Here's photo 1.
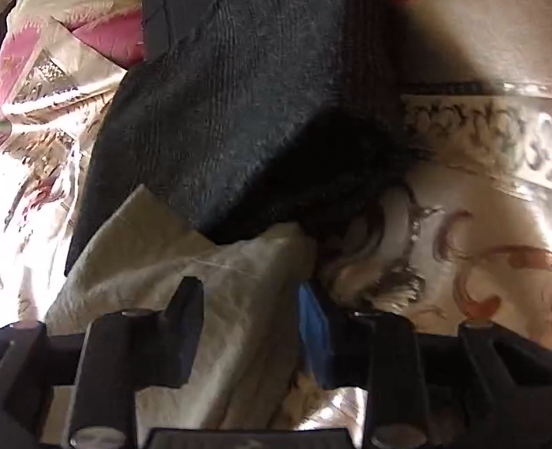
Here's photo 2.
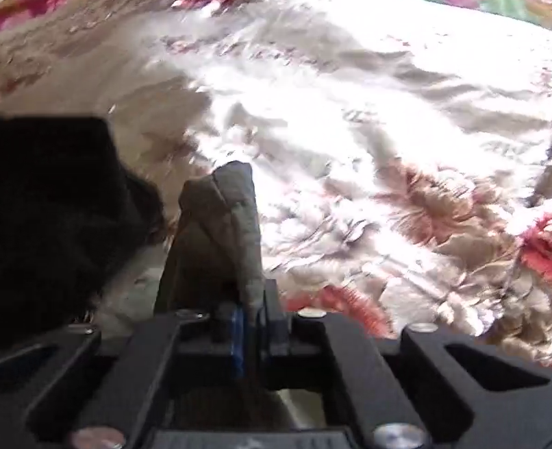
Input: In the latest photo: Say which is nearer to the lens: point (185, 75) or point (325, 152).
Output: Point (325, 152)
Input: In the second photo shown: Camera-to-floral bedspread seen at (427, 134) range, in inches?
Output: ~17.5 inches
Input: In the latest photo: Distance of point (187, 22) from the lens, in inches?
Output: ~22.9 inches
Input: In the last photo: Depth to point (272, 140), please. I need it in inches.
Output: ~16.4 inches
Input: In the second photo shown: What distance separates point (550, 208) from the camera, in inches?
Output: ~14.6 inches
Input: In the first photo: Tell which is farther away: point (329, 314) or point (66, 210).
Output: Point (66, 210)
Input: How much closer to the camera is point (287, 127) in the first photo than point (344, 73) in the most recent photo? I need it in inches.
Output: 13.2 inches
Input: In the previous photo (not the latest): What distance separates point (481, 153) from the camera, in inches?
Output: ~6.2 inches
